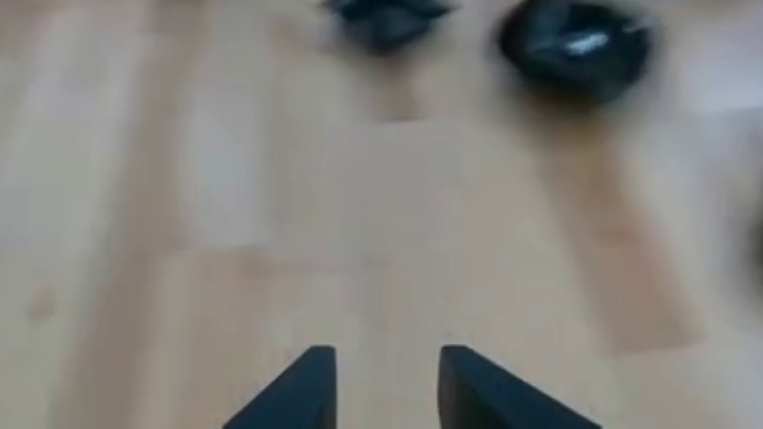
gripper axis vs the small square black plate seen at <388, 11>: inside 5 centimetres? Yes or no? no
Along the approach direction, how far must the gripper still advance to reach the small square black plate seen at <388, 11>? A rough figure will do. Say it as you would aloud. thirty-five centimetres
